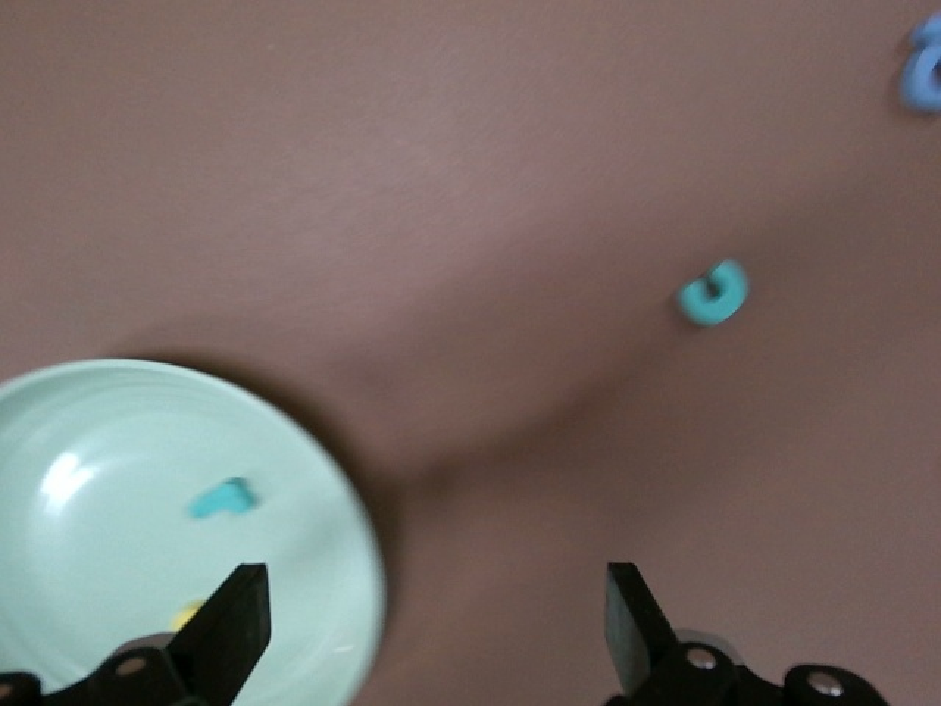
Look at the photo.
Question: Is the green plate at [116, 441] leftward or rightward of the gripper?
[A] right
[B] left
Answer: B

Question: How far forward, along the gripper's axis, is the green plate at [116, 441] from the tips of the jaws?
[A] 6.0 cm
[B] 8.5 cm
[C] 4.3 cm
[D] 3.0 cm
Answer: B

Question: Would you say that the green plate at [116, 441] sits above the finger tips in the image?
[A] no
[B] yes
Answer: B

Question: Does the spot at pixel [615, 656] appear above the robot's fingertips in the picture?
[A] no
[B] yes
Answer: A

